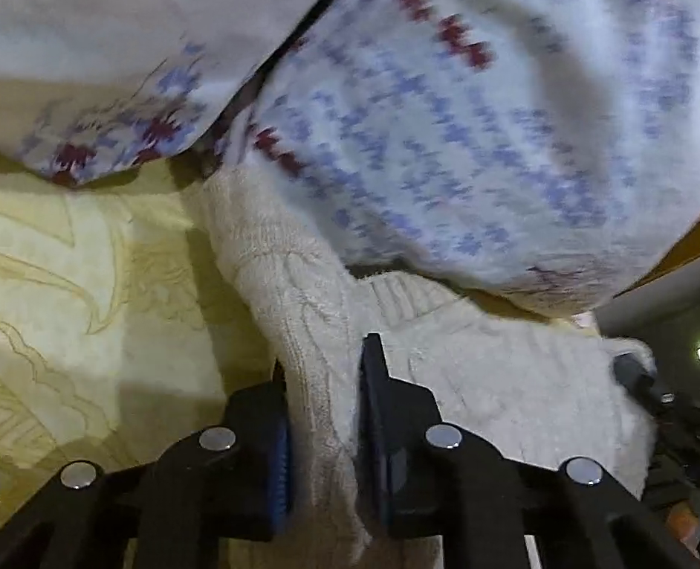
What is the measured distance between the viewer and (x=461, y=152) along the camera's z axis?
5.78 inches

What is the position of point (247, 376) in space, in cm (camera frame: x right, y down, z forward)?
(-3.5, 3.3, 15.5)

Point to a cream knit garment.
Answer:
(453,369)

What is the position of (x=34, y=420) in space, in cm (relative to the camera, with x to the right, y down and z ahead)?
(-8.2, 3.8, 9.6)

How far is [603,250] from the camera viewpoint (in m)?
0.234

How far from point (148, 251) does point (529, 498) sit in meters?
0.131

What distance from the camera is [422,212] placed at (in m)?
0.163

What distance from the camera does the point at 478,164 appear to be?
0.153 metres

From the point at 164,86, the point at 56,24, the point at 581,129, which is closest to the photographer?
the point at 56,24

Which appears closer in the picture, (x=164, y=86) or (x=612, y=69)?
(x=164, y=86)

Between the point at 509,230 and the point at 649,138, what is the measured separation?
0.081 meters

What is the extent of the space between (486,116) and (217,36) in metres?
0.089

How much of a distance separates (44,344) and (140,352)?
0.101 ft

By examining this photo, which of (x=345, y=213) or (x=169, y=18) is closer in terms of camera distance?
(x=169, y=18)

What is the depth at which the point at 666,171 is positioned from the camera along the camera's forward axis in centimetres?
19.0

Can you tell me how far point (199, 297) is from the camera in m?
0.152

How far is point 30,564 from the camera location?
51mm

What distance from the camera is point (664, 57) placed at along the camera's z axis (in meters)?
0.136
